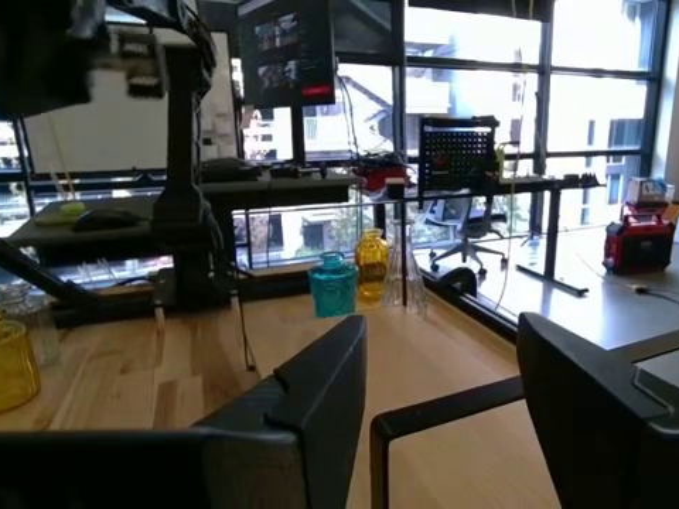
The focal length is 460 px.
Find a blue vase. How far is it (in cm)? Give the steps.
Position in the image: (333, 276)
Edges: (310, 286), (356, 281)
Span in pixels = √((356 − 310)² + (286 − 281)²) = 46 px
True span ≈ 6.6 cm
Depth = focal length × true span / span in pixels = 460 × 6.6 / 46 = 66.0 cm
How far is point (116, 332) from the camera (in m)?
0.62
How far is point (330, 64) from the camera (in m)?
1.14
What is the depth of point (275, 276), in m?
0.81
